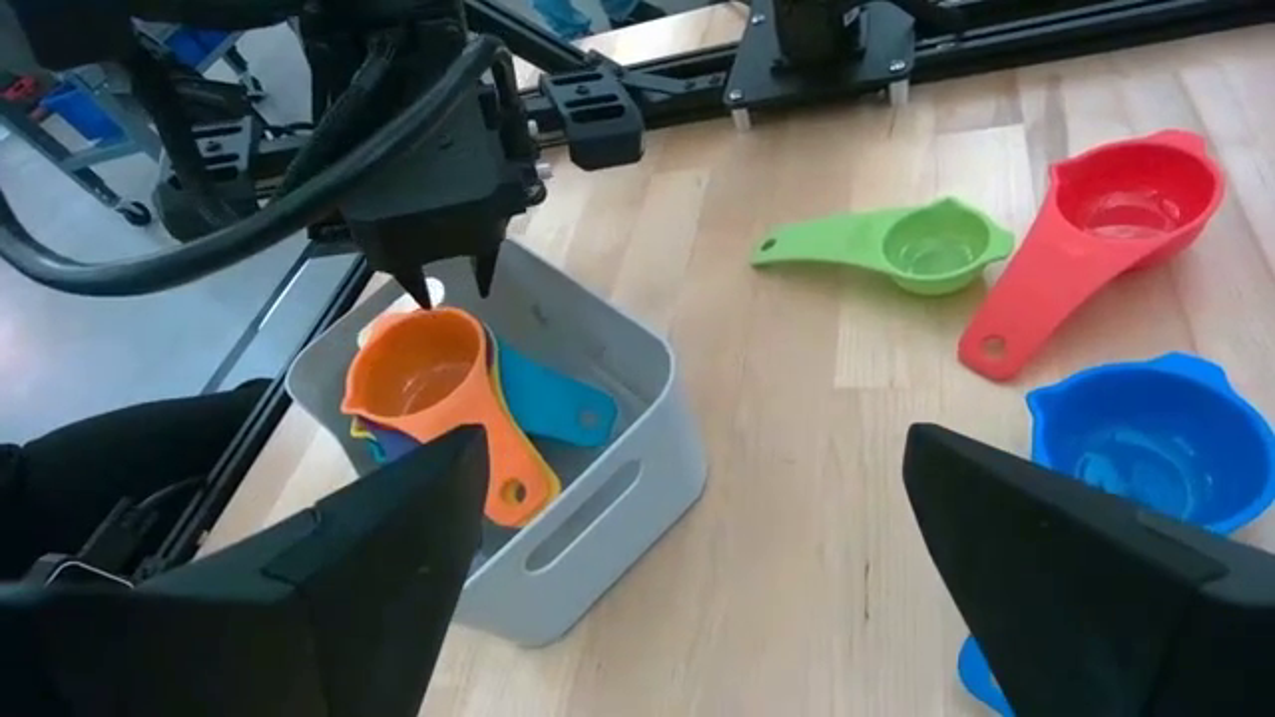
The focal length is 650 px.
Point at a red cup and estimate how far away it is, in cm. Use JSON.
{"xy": [1116, 210], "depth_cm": 30.1}
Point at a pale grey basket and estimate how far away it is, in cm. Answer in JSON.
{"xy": [620, 449], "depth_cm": 23.6}
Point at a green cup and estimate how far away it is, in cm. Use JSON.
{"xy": [899, 251], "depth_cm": 33.1}
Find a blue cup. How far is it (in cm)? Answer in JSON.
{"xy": [1126, 439], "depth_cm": 24.2}
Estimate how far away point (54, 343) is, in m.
2.722
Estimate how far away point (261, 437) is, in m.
0.449
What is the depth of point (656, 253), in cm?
42.1
